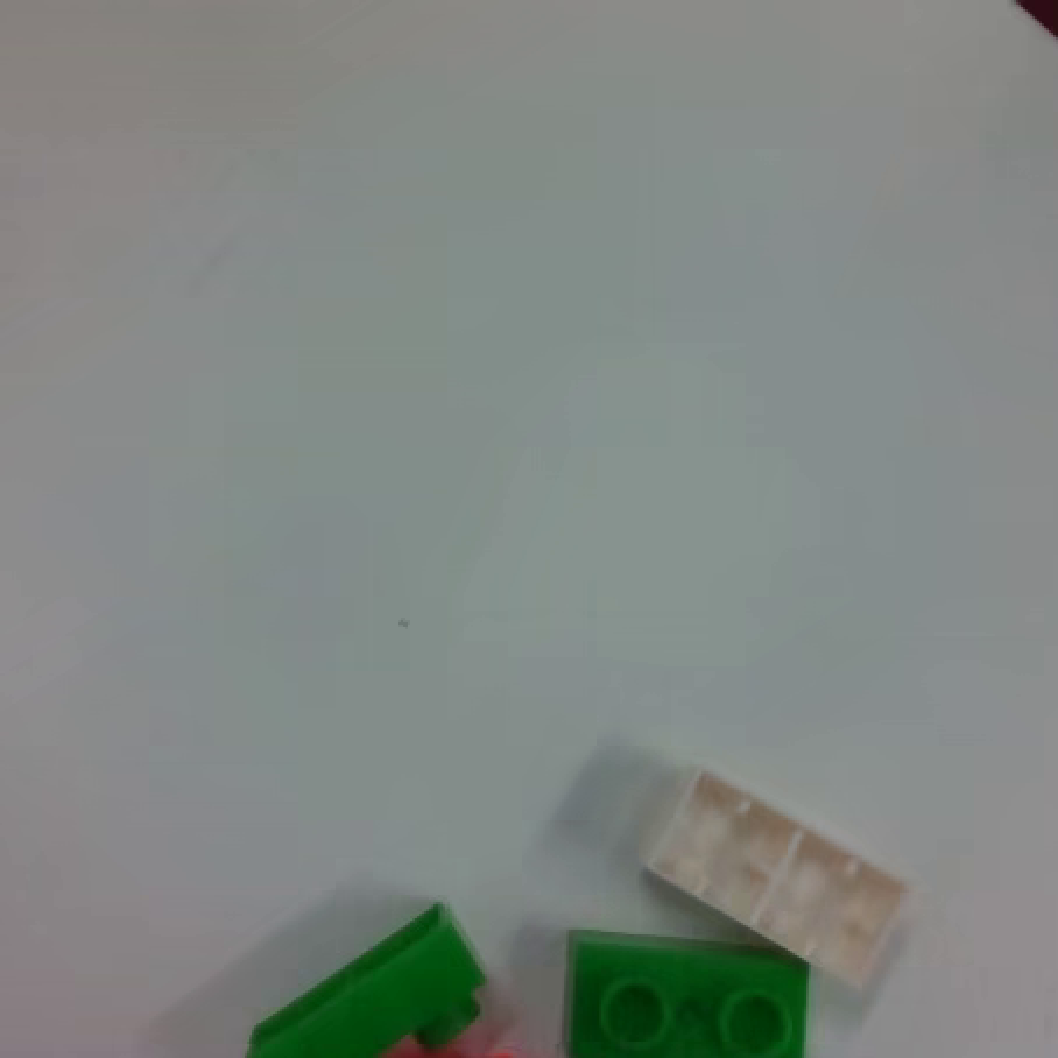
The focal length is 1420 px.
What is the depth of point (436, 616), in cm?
20.2
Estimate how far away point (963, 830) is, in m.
0.20
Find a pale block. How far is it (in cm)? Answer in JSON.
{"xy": [779, 870], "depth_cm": 18.8}
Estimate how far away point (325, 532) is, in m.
0.20
